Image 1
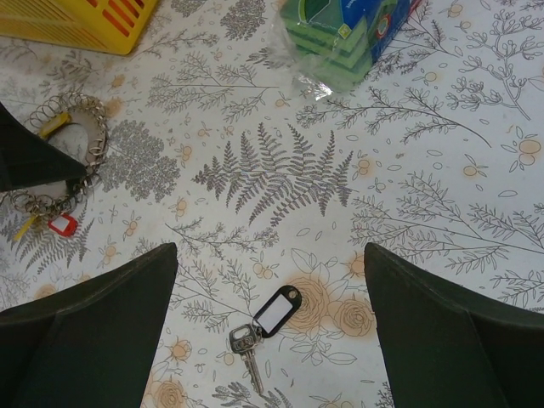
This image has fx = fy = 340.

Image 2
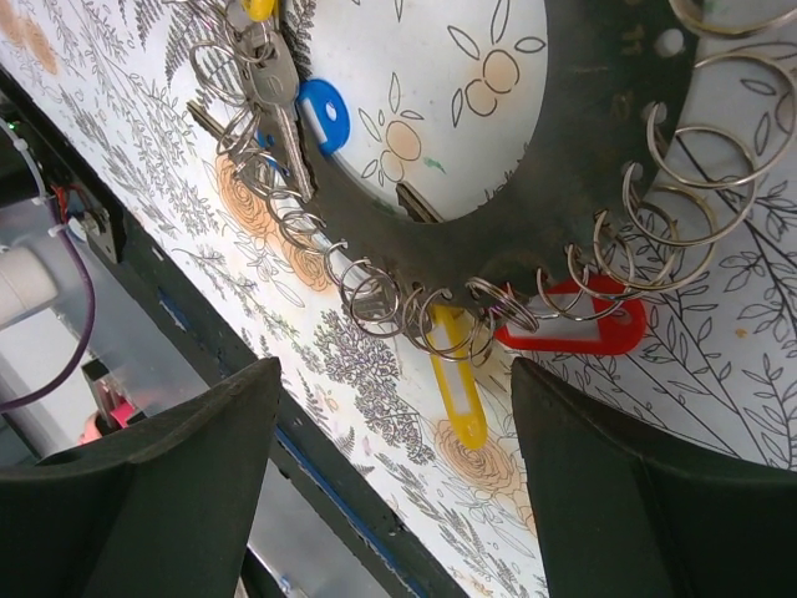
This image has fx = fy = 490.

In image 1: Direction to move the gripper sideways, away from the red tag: right.
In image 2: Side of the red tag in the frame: right.
